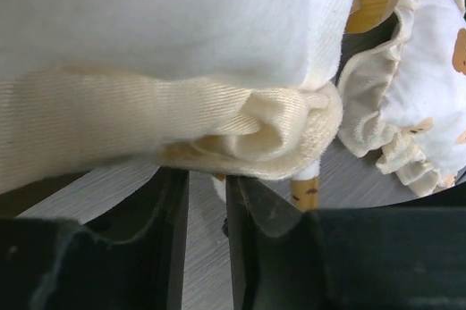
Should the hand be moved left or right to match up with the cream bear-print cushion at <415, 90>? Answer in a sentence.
The cream bear-print cushion at <415, 90> lies to the gripper's right.
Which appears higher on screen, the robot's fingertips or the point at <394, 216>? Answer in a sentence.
The robot's fingertips are higher in the picture.
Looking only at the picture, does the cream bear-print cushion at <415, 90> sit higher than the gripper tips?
Yes.
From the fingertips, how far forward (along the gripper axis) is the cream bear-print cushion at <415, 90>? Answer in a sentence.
Only counting the approach direction, the cream bear-print cushion at <415, 90> is forward of the fingertip plane by 11.4 cm.
